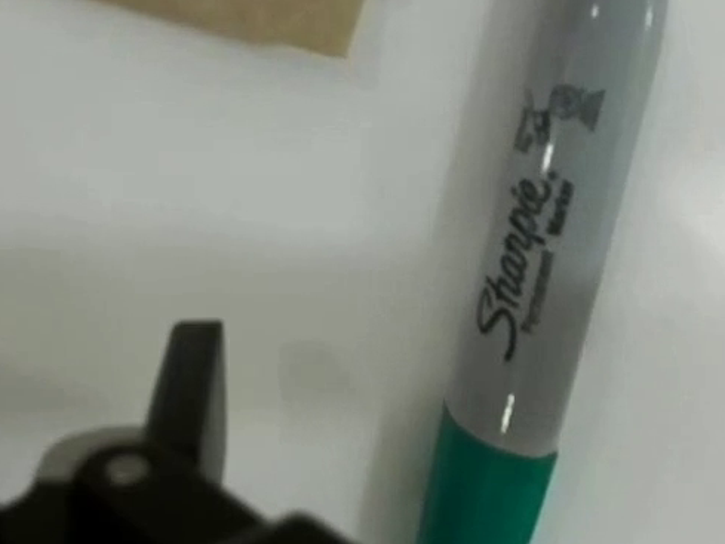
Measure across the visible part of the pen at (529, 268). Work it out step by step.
Physical span ≈ 1.9 cm
Endpoints: (485, 257), (597, 285)
Span in pixels = sqrt((597 - 485)^2 + (285 - 257)^2) = 115 px
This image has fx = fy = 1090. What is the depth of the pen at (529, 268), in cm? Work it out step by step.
Distance from the camera = focal length * physical span / span in pixels = 1090 * 1.9 / 115 = 18.0 cm
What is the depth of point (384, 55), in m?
0.177
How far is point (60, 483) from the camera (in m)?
0.118
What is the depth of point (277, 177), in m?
0.184
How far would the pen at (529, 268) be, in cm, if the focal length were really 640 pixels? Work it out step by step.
Distance from the camera = focal length * physical span / span in pixels = 640 * 1.9 / 115 = 10.6 cm
